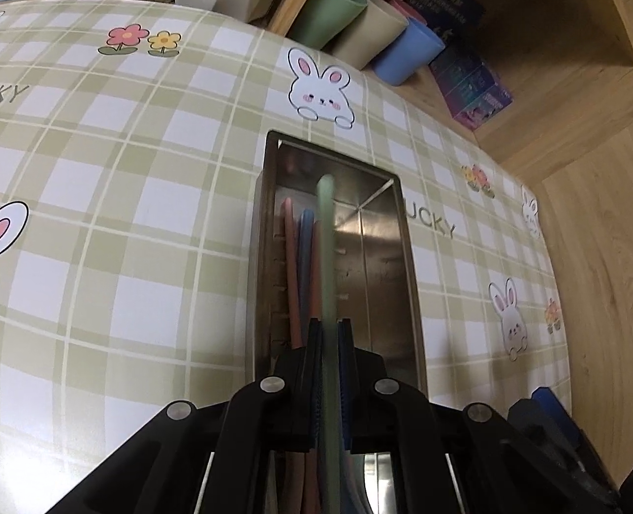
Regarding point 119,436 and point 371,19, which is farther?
point 371,19

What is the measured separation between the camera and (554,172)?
0.435 m

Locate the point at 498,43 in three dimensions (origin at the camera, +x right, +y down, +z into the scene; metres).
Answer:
(0.377, -0.448, 0.429)

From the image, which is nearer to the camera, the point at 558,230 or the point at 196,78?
the point at 196,78

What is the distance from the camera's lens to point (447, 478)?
0.147 ft

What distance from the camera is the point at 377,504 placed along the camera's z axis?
0.143 metres

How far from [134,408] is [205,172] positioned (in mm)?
142

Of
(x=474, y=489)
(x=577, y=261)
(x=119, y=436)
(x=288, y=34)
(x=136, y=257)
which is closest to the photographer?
(x=474, y=489)

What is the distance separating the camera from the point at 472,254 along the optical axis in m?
0.289

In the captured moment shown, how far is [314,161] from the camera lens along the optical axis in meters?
0.179

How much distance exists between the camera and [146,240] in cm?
14.4

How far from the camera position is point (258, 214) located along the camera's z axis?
143 mm

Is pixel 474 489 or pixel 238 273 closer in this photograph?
pixel 474 489

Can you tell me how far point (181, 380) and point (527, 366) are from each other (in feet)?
1.176

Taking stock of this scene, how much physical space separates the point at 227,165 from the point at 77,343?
0.140m

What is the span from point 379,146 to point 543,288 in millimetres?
348

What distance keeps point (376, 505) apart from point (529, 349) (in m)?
0.273

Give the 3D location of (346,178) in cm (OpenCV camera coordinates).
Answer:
(1.9, -5.2, 19.5)

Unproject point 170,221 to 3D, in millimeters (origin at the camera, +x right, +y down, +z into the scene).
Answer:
(-82, -19, 154)

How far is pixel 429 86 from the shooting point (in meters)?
0.486

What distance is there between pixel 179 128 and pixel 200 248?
0.288 ft

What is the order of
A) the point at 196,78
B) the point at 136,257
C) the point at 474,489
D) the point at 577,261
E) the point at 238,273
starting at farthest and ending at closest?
1. the point at 577,261
2. the point at 196,78
3. the point at 238,273
4. the point at 136,257
5. the point at 474,489

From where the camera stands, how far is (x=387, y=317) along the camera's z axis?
18.0cm
